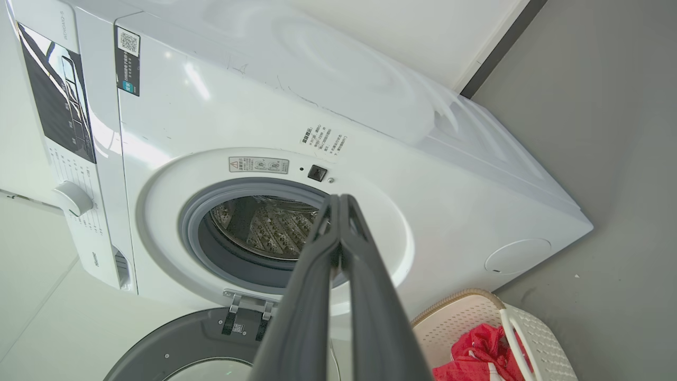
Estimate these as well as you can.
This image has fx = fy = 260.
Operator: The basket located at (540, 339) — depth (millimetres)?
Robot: ~392 millimetres
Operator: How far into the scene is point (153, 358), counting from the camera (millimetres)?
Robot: ~494 millimetres
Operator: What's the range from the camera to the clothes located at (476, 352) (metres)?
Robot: ~0.475 metres
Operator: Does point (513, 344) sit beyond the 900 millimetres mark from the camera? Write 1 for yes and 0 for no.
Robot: 0
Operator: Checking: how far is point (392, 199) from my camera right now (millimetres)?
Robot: ~374 millimetres
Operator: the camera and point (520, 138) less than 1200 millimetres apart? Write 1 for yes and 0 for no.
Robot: 1
